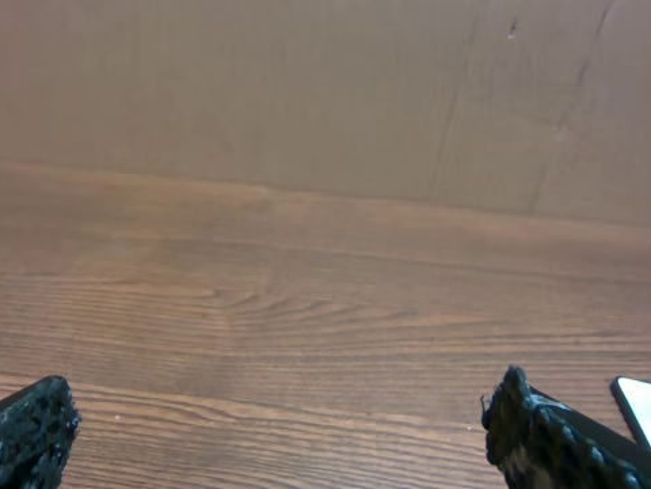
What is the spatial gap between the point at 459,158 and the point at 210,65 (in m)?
0.351

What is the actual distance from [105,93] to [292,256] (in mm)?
354

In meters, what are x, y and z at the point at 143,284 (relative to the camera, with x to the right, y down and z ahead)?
(-0.168, 0.037, 0.392)

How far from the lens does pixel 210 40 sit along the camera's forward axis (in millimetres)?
540

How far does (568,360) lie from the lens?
37.8 centimetres

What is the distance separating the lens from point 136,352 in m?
0.320

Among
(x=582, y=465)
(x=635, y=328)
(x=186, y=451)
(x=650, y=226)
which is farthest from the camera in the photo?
(x=650, y=226)

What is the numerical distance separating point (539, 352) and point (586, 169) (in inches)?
13.92

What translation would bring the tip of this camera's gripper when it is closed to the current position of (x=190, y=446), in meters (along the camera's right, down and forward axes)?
(-0.074, 0.089, 0.167)

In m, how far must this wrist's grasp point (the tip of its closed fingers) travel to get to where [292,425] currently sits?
0.209

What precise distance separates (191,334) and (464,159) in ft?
1.450

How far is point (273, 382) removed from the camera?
1.032 feet

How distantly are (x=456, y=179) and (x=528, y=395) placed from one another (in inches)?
22.48

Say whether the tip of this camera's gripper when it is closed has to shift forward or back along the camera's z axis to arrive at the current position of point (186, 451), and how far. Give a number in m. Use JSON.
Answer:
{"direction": "forward", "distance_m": 0.164}

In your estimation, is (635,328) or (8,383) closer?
(8,383)

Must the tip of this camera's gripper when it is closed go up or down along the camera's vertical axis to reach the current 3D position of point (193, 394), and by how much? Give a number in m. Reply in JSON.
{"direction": "down", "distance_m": 0.069}

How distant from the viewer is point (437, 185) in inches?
24.98

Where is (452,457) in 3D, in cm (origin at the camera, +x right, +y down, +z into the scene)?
(7.9, 13.4, 28.3)

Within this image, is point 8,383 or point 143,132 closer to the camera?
point 8,383

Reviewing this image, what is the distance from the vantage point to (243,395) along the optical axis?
30.1 cm

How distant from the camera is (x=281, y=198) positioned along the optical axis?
590 millimetres

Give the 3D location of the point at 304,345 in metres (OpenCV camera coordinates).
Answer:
(-0.018, 0.081, 0.352)

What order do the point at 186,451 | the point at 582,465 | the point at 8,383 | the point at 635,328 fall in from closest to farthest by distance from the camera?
1. the point at 582,465
2. the point at 186,451
3. the point at 8,383
4. the point at 635,328

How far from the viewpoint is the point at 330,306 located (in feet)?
1.314

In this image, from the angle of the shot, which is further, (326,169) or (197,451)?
(326,169)

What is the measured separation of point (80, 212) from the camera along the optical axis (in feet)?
1.624

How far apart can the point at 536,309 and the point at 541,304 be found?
0.010 meters
